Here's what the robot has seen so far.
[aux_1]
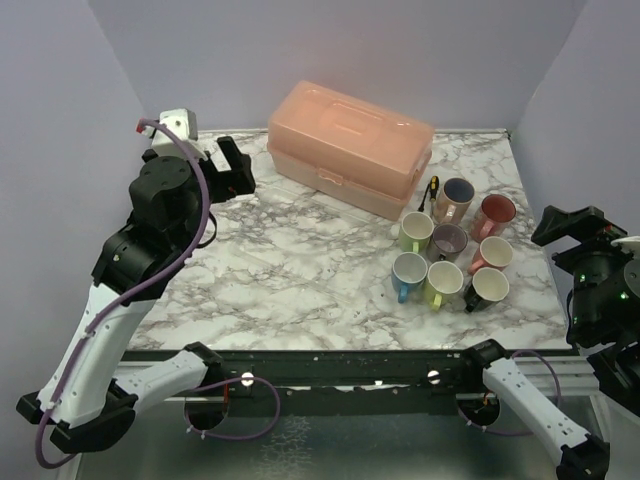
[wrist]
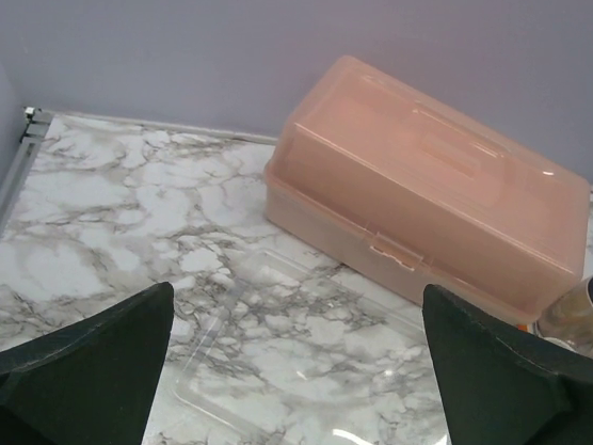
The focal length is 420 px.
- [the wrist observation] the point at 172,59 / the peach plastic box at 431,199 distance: 446 mm
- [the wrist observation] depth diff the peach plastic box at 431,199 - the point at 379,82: -91 mm
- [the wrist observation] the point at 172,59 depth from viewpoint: 657 mm
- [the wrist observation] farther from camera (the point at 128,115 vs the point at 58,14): the point at 128,115
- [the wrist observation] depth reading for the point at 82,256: 586 mm
